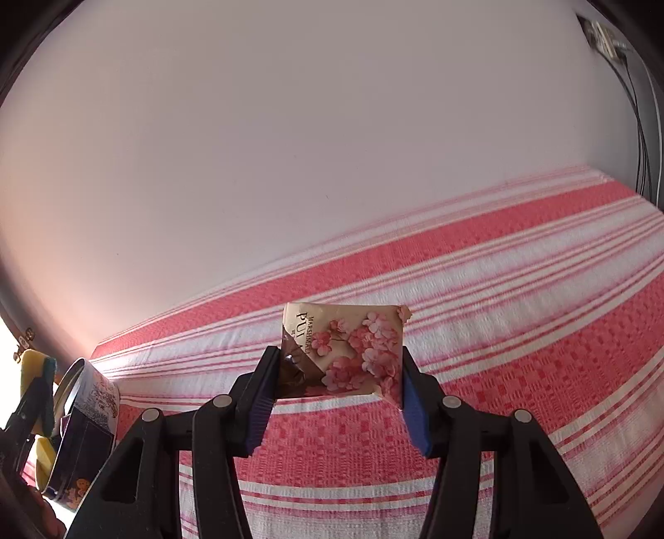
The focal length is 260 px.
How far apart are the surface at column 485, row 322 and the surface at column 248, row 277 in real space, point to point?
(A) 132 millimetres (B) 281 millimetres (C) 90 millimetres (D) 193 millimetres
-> B
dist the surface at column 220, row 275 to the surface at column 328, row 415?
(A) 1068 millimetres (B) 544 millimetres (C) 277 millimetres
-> C
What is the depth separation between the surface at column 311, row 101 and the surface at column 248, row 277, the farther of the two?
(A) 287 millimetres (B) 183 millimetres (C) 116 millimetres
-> C
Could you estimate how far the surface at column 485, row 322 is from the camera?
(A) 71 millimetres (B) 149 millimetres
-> B
